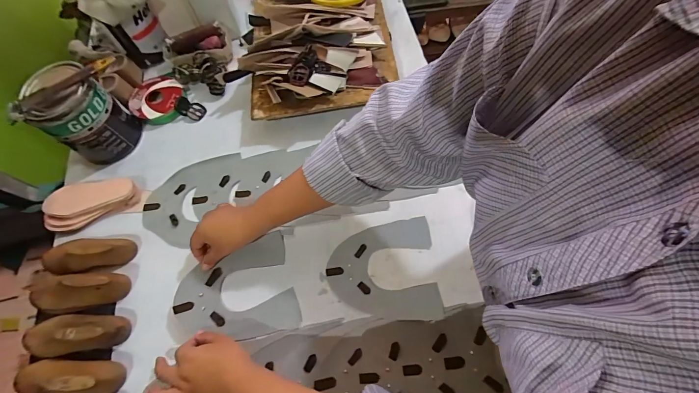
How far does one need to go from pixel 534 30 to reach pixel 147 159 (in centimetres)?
59.2

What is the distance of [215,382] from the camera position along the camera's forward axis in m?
0.36

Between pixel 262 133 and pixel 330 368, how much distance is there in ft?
1.31

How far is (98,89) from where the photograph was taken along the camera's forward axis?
0.49 m

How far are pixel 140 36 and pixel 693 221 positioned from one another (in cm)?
78.2

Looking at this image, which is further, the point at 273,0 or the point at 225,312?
the point at 273,0

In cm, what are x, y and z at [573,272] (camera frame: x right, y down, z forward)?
(13.8, 4.7, 19.6)

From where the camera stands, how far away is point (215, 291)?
462 mm

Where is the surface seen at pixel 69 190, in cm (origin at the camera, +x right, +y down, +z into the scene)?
(-45.3, -1.0, 51.4)

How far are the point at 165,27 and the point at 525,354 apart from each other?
0.75m

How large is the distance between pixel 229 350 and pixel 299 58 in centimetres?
44.9

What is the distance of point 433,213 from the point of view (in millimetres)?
500

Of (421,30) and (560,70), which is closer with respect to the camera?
(560,70)

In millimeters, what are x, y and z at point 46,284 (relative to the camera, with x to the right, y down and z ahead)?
(-427, 124, 447)

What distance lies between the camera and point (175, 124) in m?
0.59

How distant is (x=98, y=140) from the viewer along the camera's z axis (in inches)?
20.21

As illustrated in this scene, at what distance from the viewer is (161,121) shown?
0.58m

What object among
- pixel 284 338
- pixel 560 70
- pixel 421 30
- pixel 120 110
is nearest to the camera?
pixel 560 70

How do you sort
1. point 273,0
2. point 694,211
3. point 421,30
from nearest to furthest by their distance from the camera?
point 694,211, point 273,0, point 421,30

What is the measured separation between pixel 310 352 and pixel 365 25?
1.784ft

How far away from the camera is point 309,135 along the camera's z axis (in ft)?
1.88

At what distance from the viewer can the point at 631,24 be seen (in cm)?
16.8

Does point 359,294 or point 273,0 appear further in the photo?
point 273,0
